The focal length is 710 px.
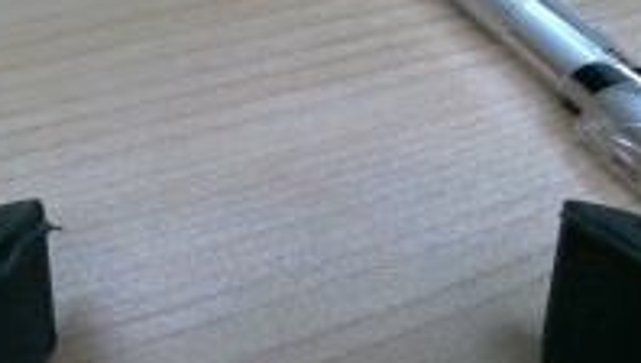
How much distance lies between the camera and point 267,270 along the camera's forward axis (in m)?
0.111

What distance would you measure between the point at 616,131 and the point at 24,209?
0.096m

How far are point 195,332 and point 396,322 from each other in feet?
0.100

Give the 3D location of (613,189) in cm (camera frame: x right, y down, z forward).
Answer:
(4.9, 0.2, 12.6)

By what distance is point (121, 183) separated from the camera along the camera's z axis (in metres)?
0.116

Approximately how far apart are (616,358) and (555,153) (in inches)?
2.03

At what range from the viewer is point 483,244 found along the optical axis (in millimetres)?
117

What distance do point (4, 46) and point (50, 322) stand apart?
60 mm

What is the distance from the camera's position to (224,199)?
0.382ft

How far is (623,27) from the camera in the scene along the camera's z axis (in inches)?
5.73

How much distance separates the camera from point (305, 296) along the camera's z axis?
109 mm

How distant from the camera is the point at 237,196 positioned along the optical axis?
117 millimetres

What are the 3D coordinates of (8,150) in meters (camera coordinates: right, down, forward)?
(-0.054, -0.005, 0.117)

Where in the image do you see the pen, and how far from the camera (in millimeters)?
(584,79), 128 millimeters

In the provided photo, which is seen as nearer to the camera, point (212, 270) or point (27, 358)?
point (27, 358)

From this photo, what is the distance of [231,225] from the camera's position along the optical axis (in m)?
0.114

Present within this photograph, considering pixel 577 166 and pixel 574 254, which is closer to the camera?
pixel 574 254

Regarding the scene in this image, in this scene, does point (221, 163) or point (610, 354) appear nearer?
point (610, 354)
